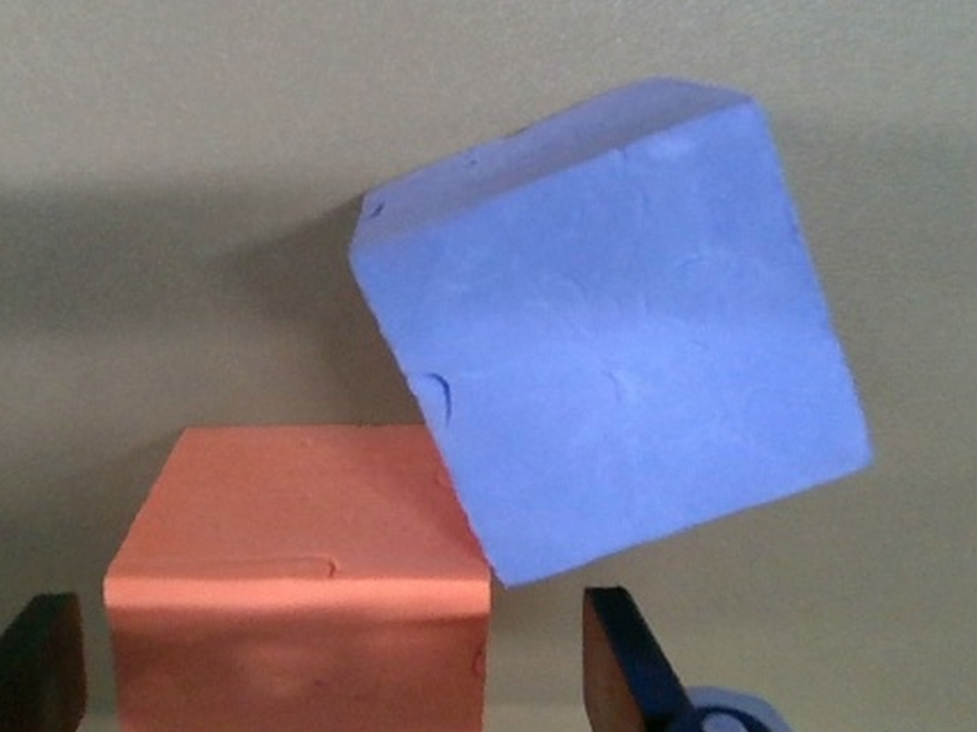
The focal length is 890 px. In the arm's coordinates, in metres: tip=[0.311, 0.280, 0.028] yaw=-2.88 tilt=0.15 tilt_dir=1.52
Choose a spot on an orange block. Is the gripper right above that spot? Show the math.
Orange block: at (299, 579)
Going straight down, the gripper lands at: (334, 609)
Error right in the image ~ -0.003 m
Error up in the image ~ 0.020 m
Image right, in the arm's axes = (cos(yaw), sin(yaw)) = (cos(-2.88), sin(-2.88)) = (-0.966, -0.259)
Image up, in the arm's axes = (-sin(yaw), cos(yaw)) = (0.259, -0.966)
Move = error right * image right + error up * image up = -0.003 * (-0.966, -0.259) + 0.020 * (0.259, -0.966) = (0.008, -0.019) m
New position = tip + move = (0.311, 0.280) + (0.008, -0.019) = (0.319, 0.261) m
Length of the move = sqrt(0.008**2 + (-0.019)**2) = 0.021 m
Lined up (within 0.02 m)? 0.021 >= 0.02, so no
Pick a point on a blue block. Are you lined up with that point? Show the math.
Blue block: at (588, 283)
Going straight down, the gripper lands at: (334, 609)
Error right in the image ~ 0.039 m
Error up in the image ~ 0.068 m
Image right, in the arm's axes = (cos(yaw), sin(yaw)) = (cos(-2.88), sin(-2.88)) = (-0.966, -0.259)
Image up, in the arm's axes = (-sin(yaw), cos(yaw)) = (0.259, -0.966)
Move = error right * image right + error up * image up = 0.039 * (-0.966, -0.259) + 0.068 * (0.259, -0.966) = (-0.020, -0.076) m
New position = tip + move = (0.311, 0.280) + (-0.020, -0.076) = (0.291, 0.204) m
Length of the move = sqrt((-0.020)**2 + (-0.076)**2) = 0.079 m
Lined up (within 0.02 m)? 0.079 >= 0.02, so no
